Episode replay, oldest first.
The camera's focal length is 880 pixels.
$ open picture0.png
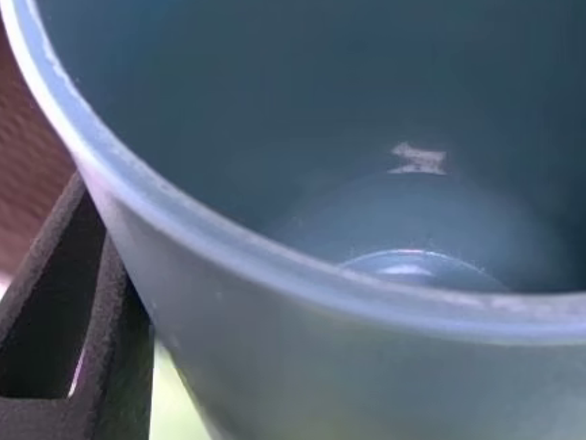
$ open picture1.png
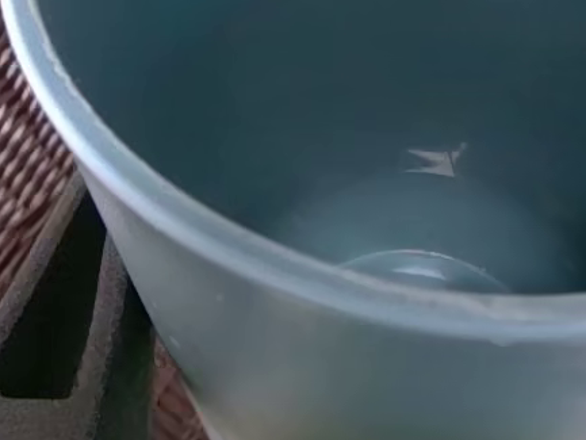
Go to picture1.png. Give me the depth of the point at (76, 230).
0.104 m, roughly.
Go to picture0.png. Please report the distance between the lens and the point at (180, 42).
Roughly 0.111 m.
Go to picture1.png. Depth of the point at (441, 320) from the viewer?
Looks like 0.051 m.
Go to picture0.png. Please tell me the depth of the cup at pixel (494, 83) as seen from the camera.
I'd estimate 0.134 m.
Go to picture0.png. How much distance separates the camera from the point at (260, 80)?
It's roughly 0.128 m from the lens.
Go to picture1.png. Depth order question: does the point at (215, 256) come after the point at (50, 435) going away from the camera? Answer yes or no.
No
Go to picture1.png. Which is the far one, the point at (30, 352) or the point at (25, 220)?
The point at (25, 220).
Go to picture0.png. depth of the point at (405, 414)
Roughly 0.064 m from the viewpoint.
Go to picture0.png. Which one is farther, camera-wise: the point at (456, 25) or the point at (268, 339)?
The more distant is the point at (456, 25).
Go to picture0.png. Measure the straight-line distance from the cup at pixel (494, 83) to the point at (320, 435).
About 0.076 m.
